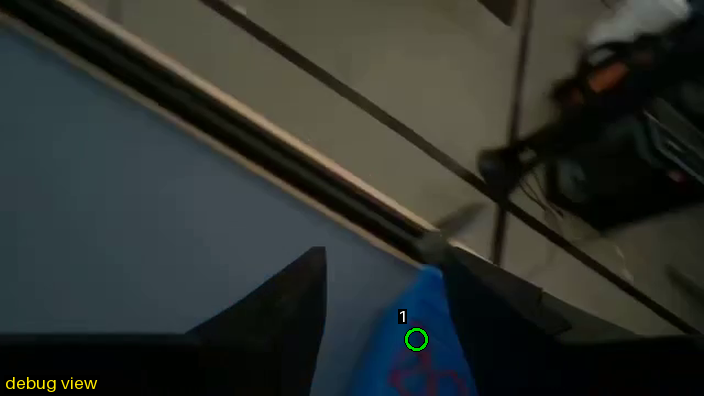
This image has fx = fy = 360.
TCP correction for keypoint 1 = 0.034 m to the right and 0.130 m down
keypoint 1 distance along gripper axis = 0.112 m
